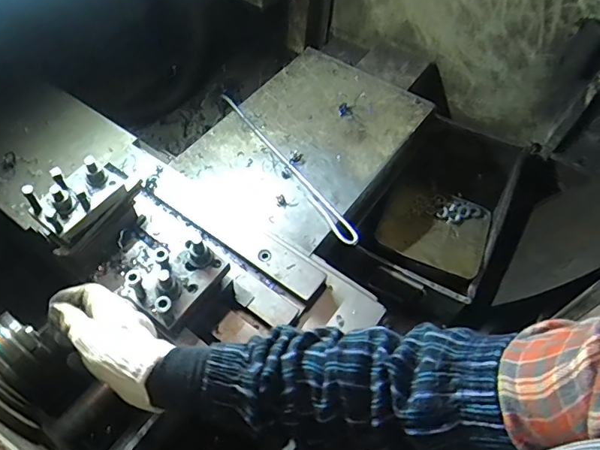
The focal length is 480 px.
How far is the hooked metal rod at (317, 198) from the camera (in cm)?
77.4
